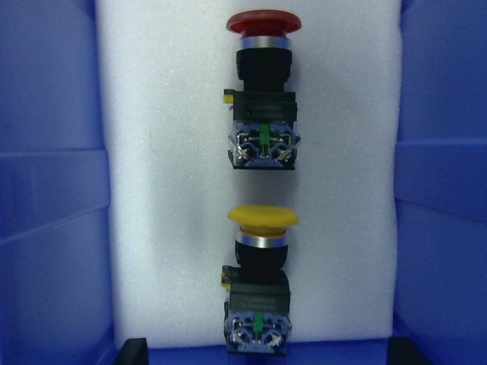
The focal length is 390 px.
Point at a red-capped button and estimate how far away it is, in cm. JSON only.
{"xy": [275, 23], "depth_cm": 19.0}
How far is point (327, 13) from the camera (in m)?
0.22
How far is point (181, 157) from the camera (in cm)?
23.1
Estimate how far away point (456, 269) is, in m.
0.17
